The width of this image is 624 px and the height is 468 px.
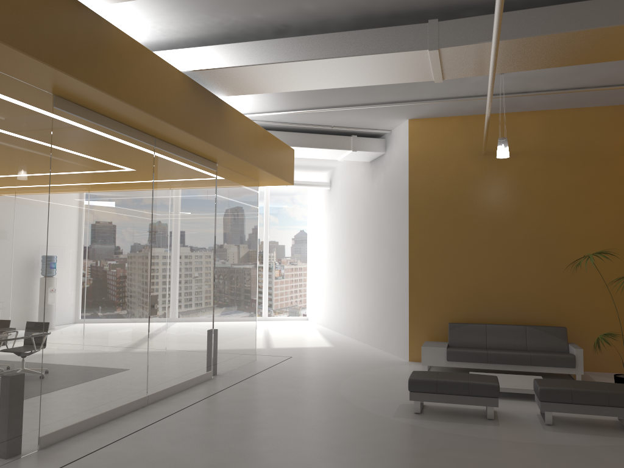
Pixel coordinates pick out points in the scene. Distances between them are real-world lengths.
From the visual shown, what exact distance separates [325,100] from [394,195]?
2.65m

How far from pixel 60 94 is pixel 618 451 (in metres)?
6.19

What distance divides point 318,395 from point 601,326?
16.9 ft

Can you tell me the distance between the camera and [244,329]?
9321 millimetres

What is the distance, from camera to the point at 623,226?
29.7ft

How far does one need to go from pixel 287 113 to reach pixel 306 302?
920 cm

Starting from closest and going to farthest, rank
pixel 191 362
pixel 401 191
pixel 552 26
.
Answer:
1. pixel 552 26
2. pixel 191 362
3. pixel 401 191

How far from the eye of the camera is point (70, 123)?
210 inches

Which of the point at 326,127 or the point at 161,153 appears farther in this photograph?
the point at 326,127

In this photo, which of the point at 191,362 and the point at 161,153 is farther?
the point at 191,362

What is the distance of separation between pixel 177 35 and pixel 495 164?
19.4ft

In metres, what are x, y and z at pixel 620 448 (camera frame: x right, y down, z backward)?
(2.92, 2.03, -5.11)

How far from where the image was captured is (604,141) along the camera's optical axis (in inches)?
363

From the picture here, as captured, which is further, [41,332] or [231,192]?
[231,192]

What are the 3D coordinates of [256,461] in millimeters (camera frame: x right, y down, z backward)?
(-475, 1962, -4659)

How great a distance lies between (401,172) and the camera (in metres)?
10.4

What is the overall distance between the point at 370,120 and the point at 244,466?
23.9 ft

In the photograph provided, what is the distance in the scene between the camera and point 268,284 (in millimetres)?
17477

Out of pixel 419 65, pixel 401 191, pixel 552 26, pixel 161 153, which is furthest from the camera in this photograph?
pixel 401 191

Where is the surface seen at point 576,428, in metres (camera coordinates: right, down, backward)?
(2.81, 2.07, -5.76)

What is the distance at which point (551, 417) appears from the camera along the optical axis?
5847 mm

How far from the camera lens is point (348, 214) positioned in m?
13.7

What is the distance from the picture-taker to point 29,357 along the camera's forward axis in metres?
4.79
